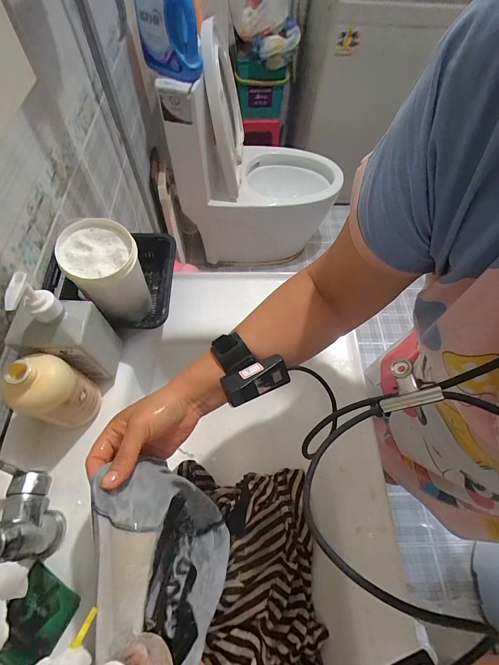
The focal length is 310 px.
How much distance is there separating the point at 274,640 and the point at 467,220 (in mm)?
518

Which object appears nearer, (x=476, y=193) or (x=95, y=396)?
(x=476, y=193)

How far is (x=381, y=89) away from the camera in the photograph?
1171 mm

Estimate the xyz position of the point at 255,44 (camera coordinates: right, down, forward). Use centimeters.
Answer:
(2.1, -106.5, 112.7)

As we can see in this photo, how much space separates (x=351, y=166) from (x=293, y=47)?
1.664 ft

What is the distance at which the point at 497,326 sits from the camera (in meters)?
0.227

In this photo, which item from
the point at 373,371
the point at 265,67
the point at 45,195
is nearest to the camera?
the point at 45,195

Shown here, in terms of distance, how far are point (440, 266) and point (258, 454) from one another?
432mm

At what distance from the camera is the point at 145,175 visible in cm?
92.5

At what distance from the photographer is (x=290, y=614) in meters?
0.407

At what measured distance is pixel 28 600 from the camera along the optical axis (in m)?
0.335

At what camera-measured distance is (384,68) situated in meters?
1.109

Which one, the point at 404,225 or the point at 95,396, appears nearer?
the point at 404,225

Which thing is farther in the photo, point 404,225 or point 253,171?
point 253,171

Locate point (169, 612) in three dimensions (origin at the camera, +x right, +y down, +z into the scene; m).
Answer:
(-0.073, 0.256, 0.279)

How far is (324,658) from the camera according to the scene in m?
0.389

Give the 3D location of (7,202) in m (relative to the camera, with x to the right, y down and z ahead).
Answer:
(-0.317, -0.170, 0.400)

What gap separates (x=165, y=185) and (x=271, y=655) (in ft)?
3.922

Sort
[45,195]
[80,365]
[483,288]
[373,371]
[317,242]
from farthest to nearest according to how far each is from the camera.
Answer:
1. [317,242]
2. [373,371]
3. [45,195]
4. [80,365]
5. [483,288]

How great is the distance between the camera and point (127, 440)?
287mm

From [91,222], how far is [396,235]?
1.214 ft

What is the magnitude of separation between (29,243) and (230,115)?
105.9cm

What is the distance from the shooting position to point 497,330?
22.8cm
